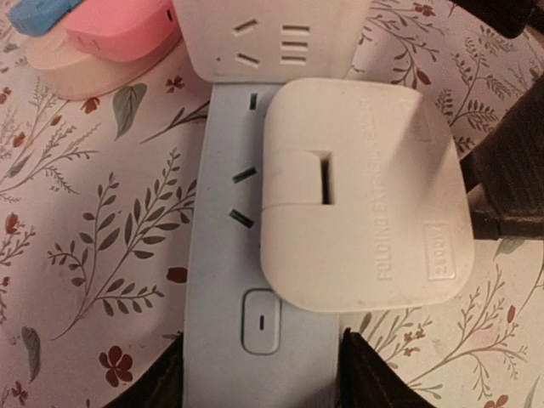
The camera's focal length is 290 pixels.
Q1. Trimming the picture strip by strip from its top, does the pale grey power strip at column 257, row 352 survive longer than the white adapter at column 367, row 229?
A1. yes

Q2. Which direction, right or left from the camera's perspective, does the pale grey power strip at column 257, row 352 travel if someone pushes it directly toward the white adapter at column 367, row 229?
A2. right

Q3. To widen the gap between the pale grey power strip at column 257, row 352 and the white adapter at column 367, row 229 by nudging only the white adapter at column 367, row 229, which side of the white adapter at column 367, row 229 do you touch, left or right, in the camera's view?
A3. left

